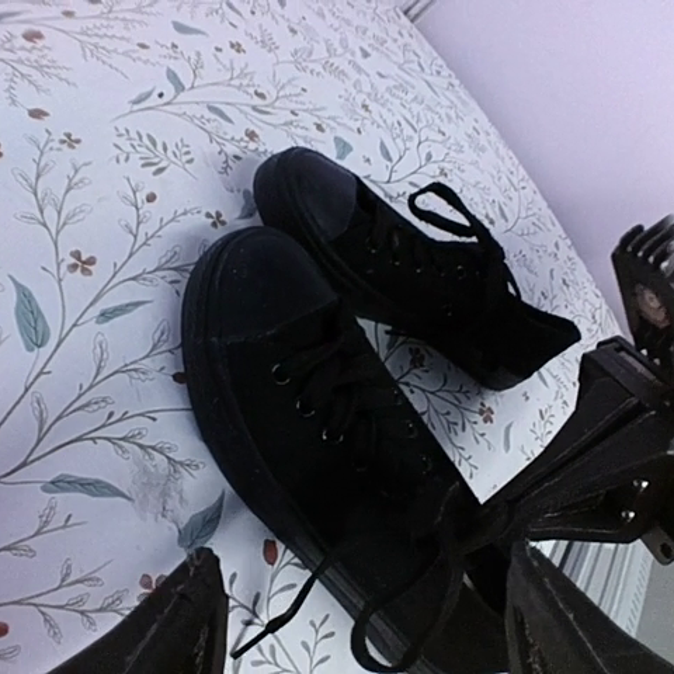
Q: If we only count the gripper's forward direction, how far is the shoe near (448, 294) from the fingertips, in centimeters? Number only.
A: 20.4
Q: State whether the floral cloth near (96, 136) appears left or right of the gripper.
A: left
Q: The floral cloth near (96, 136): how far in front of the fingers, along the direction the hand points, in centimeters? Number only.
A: 17.6
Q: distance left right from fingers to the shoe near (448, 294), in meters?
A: 0.049 right
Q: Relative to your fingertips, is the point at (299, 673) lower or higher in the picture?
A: lower
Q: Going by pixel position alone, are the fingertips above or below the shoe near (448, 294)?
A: below
